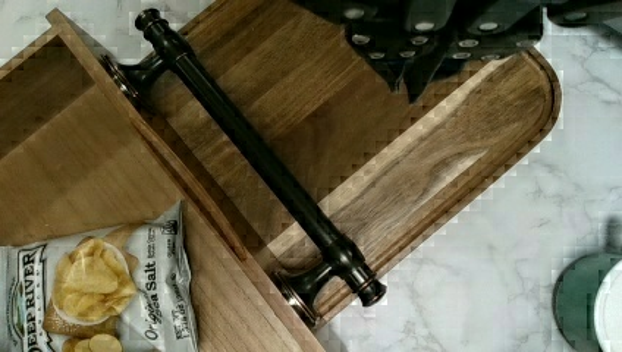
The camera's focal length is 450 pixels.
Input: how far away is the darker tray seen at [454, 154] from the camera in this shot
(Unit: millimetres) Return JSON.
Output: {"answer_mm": 432}
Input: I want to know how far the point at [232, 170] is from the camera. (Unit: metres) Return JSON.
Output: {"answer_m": 0.436}
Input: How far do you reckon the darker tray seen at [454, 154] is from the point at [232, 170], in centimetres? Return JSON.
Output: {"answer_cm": 21.3}
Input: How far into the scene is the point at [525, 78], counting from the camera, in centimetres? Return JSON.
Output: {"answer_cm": 43.8}
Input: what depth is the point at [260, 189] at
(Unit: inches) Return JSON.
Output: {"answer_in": 17.0}
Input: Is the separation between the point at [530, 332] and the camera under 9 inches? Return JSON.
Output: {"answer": false}
